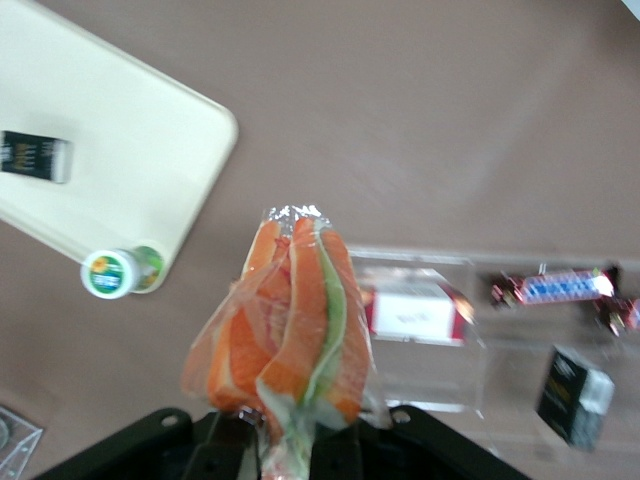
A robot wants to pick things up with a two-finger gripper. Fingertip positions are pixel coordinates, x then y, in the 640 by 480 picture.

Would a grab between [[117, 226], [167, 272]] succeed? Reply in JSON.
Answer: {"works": false, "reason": "slips"}

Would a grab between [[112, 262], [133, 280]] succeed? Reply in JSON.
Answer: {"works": false, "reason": "too_narrow"}

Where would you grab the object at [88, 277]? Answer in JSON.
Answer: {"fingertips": [[116, 239], [132, 301]]}

